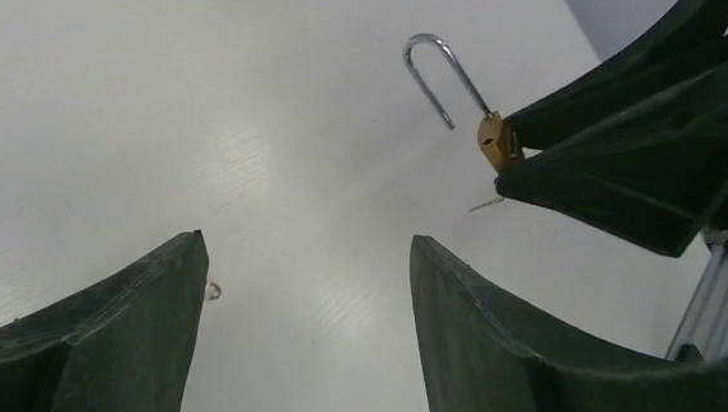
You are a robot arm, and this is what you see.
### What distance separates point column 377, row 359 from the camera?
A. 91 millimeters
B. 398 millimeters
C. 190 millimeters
B. 398 millimeters

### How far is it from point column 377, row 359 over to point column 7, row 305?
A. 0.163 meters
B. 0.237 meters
B. 0.237 meters

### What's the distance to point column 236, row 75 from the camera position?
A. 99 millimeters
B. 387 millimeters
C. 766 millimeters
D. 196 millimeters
B. 387 millimeters

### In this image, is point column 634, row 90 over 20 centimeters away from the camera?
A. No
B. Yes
B. Yes

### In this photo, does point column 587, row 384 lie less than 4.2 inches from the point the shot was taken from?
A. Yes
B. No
A. Yes

